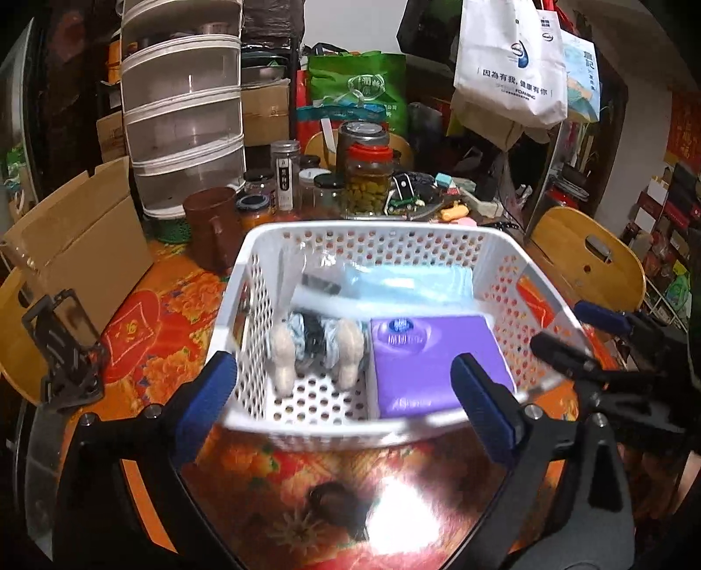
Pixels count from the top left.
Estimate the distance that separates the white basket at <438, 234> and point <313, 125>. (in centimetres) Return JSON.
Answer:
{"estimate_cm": 76.2}
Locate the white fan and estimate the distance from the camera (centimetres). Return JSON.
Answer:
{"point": null, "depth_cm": null}
